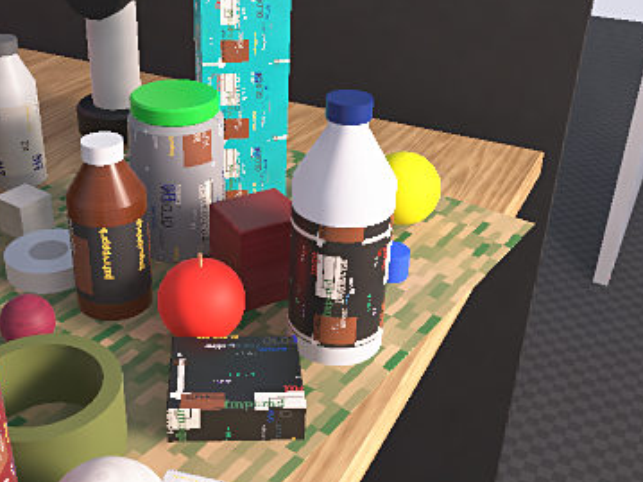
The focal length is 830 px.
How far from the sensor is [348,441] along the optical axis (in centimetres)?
52.9

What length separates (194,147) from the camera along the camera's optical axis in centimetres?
64.5

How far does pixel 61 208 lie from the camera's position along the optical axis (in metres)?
0.773

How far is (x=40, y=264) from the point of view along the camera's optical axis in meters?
0.652

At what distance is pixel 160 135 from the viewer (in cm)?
63.4

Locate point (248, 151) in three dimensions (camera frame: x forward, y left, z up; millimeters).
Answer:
(741, 66, 80)

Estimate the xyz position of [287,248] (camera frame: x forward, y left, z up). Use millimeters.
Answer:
(636, 26, -5)

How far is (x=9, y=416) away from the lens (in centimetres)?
52.7

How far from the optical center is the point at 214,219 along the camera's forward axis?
64.1 cm

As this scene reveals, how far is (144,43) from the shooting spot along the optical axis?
3.860ft

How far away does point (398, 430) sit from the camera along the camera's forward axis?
1296 millimetres

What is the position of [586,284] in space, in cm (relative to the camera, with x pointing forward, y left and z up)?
(229.9, -70.5, -11.4)
